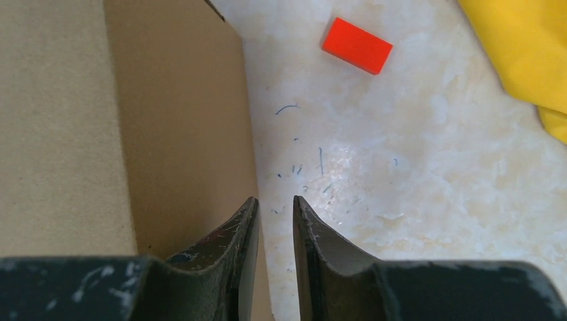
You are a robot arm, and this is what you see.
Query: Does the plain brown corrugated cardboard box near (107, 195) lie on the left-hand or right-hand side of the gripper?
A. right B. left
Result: B
